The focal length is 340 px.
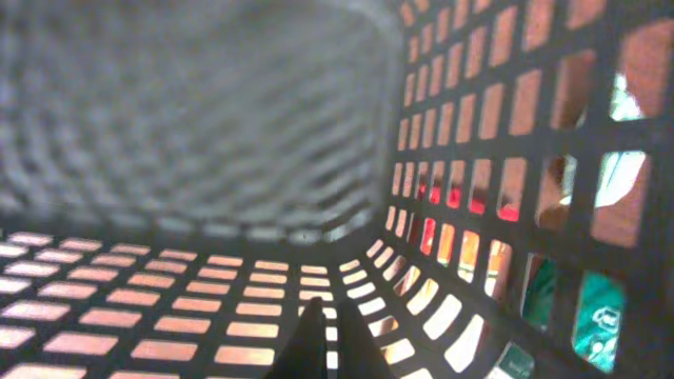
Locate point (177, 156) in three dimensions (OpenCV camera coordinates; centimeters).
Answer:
(-13.1, -2.7, 28.5)

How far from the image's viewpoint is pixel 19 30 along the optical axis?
10.68 inches

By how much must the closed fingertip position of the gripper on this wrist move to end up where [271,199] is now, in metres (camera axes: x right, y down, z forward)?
(-0.053, -0.025, 0.196)

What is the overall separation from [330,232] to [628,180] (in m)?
0.276

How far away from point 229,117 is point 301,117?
0.199 ft

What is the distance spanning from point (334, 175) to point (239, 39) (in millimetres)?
138

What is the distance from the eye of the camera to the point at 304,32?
285 mm

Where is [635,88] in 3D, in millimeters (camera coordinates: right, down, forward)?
(307, -101, 345)

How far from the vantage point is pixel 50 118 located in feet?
0.908

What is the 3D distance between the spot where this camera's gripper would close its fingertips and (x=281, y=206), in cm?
20.3

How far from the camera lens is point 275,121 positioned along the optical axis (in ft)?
0.944

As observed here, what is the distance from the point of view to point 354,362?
6.1 cm

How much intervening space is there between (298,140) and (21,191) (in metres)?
0.232

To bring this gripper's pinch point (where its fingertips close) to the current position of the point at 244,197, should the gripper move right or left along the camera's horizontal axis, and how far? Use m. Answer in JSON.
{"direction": "left", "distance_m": 0.075}

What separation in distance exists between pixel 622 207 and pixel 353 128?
0.969ft

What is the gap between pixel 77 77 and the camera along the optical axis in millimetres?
276

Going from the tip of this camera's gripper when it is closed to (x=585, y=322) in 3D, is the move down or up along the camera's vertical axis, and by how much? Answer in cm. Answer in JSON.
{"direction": "down", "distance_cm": 7.6}

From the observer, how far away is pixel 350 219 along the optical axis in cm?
29.5

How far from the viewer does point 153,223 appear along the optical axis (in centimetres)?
28.8

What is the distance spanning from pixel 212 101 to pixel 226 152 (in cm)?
4.4

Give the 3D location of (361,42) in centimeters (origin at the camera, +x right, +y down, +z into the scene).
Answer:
(2.3, -12.2, 28.4)

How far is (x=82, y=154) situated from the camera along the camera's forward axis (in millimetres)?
281
